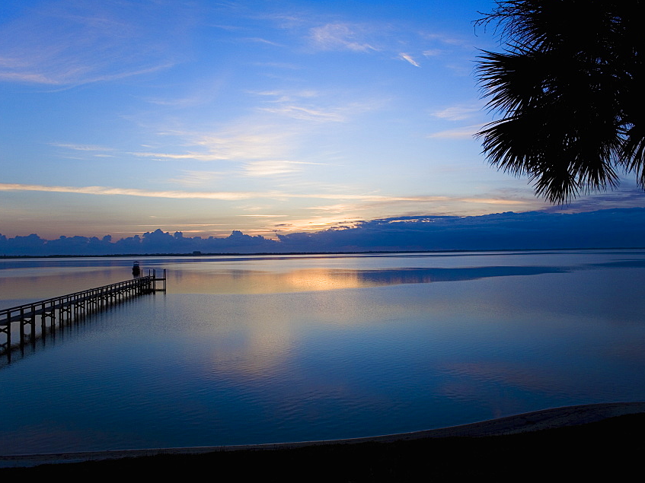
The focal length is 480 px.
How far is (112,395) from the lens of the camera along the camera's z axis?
13668 millimetres

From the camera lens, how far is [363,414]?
38.6 feet

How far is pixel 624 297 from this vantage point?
3538 cm

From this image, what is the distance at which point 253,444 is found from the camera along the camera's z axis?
9720 millimetres

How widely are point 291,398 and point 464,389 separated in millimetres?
4953

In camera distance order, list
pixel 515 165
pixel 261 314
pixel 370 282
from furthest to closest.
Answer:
pixel 370 282 → pixel 261 314 → pixel 515 165

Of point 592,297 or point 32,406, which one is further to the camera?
point 592,297

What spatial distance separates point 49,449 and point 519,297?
35.0 metres

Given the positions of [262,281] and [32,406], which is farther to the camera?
[262,281]

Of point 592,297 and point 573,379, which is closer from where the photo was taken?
point 573,379

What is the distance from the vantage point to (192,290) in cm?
5156

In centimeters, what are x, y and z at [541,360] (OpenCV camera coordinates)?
(778, 426, 1683)

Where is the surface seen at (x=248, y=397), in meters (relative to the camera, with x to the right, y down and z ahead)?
(-2.02, 4.29, 13.18)

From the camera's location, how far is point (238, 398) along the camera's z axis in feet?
42.8

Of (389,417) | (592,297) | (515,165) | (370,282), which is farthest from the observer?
(370,282)

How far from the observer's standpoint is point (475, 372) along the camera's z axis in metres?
15.4

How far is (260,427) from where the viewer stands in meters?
10.9

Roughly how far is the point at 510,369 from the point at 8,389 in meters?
15.7

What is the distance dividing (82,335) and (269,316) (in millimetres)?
10385

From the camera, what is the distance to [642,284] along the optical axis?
45.2 metres

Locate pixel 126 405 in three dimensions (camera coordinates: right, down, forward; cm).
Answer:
(-519, 435, 1277)

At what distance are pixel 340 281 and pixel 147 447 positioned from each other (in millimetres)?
52227

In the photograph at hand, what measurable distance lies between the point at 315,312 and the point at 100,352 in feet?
47.2
